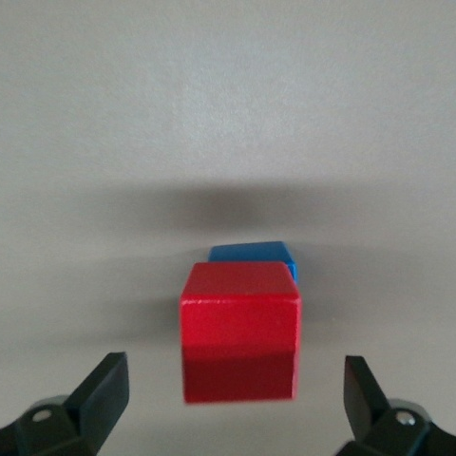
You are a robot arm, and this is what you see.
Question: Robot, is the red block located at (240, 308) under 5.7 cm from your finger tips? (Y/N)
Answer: Y.

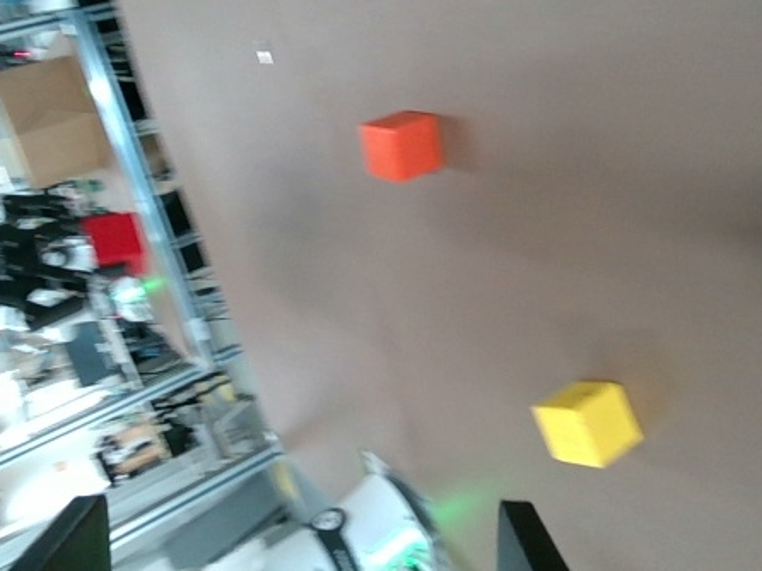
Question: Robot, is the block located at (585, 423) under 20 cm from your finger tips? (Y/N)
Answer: N.

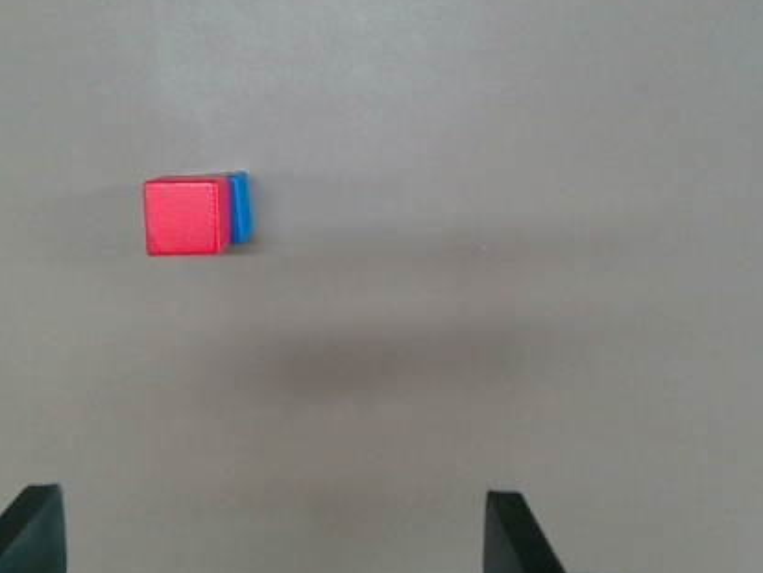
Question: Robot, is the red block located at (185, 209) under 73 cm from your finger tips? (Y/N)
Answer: Y.

